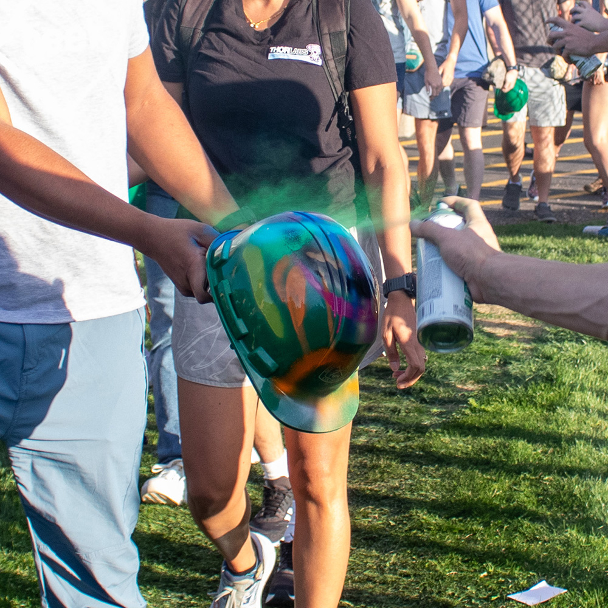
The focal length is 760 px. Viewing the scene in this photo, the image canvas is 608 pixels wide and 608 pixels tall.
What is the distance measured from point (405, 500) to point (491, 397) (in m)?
1.00

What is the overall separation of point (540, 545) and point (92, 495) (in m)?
1.66

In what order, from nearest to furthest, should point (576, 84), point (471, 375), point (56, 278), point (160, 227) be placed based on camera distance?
point (160, 227) → point (56, 278) → point (471, 375) → point (576, 84)

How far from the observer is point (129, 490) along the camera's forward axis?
1.91 meters

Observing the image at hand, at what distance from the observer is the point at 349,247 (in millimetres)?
1459

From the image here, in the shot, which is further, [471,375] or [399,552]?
[471,375]

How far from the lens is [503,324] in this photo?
4.93 m

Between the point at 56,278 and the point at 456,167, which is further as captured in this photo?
the point at 456,167

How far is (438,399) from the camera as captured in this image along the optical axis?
12.9 ft

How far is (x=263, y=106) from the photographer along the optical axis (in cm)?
218

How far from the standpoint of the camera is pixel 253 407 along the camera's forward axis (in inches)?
90.0

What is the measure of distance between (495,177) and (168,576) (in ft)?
26.5

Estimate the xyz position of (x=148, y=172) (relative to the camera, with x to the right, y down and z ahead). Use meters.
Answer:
(-0.43, -0.36, 2.12)

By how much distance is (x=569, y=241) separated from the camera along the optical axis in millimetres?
6156

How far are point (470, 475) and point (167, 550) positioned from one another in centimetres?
126

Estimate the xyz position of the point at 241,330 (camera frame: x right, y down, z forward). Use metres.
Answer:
(-0.11, 0.05, 1.40)

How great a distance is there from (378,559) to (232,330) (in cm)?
163

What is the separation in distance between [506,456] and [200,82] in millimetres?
2045

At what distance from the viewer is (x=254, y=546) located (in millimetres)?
2631

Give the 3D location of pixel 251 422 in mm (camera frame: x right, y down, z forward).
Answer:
(-157, 355, 2283)

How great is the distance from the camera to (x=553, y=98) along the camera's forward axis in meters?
6.90

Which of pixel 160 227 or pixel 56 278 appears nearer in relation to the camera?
pixel 160 227

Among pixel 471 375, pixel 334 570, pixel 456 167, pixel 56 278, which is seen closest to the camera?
pixel 56 278
